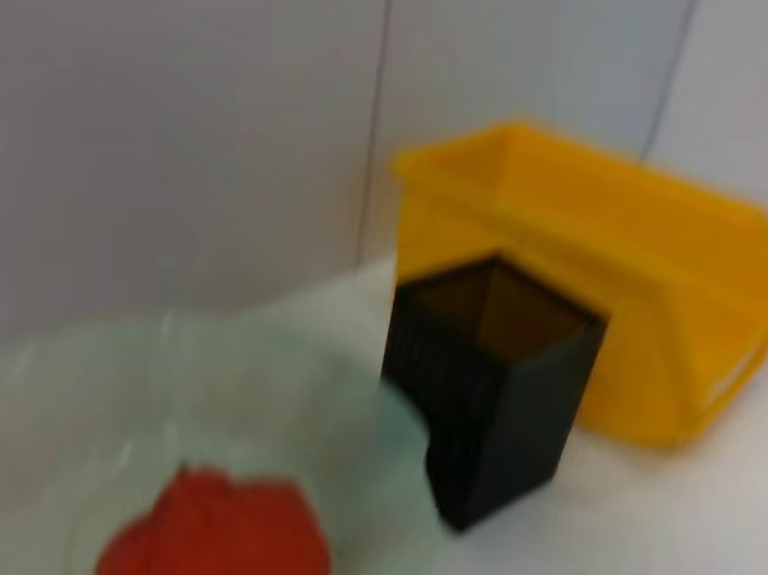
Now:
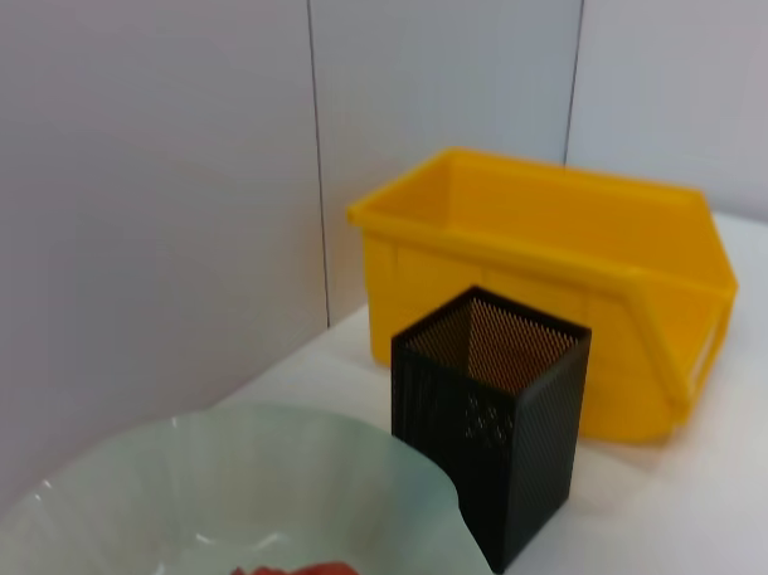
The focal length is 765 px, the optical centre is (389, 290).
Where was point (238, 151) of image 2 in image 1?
[294, 65]
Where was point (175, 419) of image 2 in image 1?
[170, 318]
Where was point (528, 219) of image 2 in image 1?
[583, 201]
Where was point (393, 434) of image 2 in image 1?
[380, 382]
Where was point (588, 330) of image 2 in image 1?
[604, 320]
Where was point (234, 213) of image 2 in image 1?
[278, 128]
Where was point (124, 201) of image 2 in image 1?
[165, 89]
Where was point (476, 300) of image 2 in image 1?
[497, 269]
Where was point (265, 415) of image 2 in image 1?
[259, 334]
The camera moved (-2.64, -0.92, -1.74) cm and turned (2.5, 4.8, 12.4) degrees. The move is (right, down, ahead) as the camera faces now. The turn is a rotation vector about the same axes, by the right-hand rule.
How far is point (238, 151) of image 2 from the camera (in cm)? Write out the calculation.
Match in image 1: (294, 65)
Lens distortion: small
Corrected for the turn = (294, 65) rotated by (-2.5, -4.8, -12.4) degrees = (187, 130)
Parallax in x = 187 - 238 = -51 px
Pixels from centre = 187 - 389 = -202 px
Depth = (focal length * move right - pixels from centre * move ahead) / parallax = (765 * (-2.64) - (-202) * (-1.74)) / (-51) = (-2019.6 - 351.48) / (-51) = -2371.08 / (-51) = 46.5 cm
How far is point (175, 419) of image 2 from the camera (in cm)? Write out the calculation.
Match in image 1: (170, 318)
Lens distortion: small
Corrected for the turn = (170, 318) rotated by (-2.5, -4.8, -12.4) degrees = (114, 407)
Parallax in x = 114 - 175 = -61 px
Pixels from centre = 114 - 389 = -275 px
Depth = (focal length * move right - pixels from centre * move ahead) / parallax = (765 * (-2.64) - (-275) * (-1.74)) / (-61) = (-2019.6 - 478.5) / (-61) = -2498.1 / (-61) = 41.0 cm
